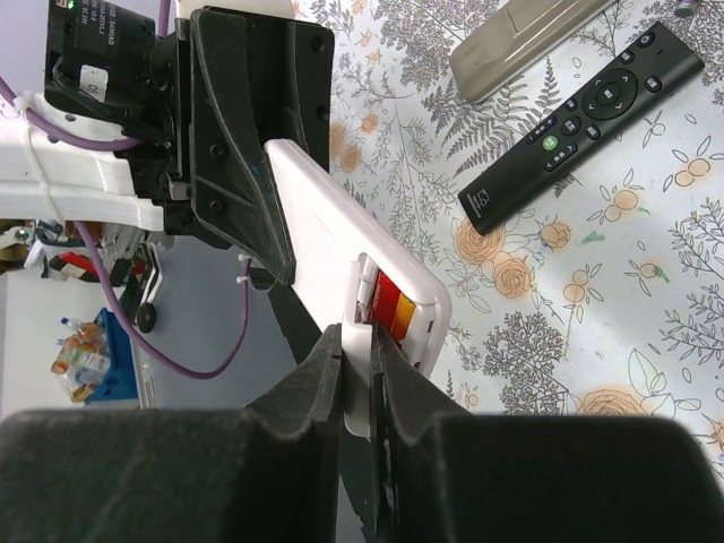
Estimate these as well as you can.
Input: What's the depth of the spot at pixel x=542, y=233 in this frame?
Output: approx. 0.289 metres
Input: What's the depth of the spot at pixel x=196, y=198 in this frame?
Output: approx. 0.230 metres
Input: What's the depth of the spot at pixel x=322, y=448 in this frame?
Output: approx. 0.067 metres
Input: What's the depth of the spot at pixel x=83, y=329 in this frame?
Output: approx. 2.221 metres
Input: What's the depth of the spot at pixel x=703, y=436 in this frame?
Output: approx. 0.218 metres
Input: What's the depth of the spot at pixel x=661, y=391 in this frame?
Output: approx. 0.232 metres
Input: The spot at pixel x=432, y=279 is how far from the camera?
Output: approx. 0.133 metres
